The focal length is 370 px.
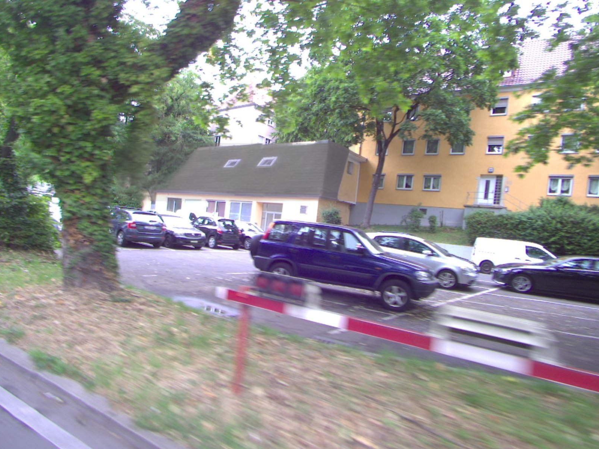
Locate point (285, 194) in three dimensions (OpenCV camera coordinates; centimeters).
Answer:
(-114, -234, 3019)

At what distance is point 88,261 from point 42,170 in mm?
1174

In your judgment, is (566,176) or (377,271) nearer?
(377,271)

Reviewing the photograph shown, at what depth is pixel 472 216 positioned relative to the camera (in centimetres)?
2299

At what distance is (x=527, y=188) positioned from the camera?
85.9 ft

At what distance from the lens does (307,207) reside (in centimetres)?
2774

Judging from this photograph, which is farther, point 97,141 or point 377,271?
point 377,271

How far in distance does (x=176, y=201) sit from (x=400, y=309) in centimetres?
3709

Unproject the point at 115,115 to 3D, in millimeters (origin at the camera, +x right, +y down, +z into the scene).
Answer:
(-2273, -1295, 4506)

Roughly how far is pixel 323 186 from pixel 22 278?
77.3 feet

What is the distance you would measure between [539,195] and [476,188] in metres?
3.90

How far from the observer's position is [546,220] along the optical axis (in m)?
20.4

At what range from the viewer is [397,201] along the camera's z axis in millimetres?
30523

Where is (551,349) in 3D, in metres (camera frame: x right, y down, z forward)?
(4.15, 1.99, 6.20)

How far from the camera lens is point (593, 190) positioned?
2459cm

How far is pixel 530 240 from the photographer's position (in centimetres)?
2109

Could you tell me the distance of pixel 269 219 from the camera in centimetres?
3453

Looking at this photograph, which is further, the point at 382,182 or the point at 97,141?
the point at 382,182

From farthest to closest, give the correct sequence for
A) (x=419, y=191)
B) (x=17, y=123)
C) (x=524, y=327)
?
(x=419, y=191) > (x=524, y=327) > (x=17, y=123)

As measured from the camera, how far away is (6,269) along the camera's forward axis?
6.33 meters

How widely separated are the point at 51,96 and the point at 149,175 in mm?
43063

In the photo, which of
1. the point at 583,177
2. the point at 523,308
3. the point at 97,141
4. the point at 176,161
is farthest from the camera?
the point at 176,161

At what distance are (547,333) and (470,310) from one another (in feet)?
5.93
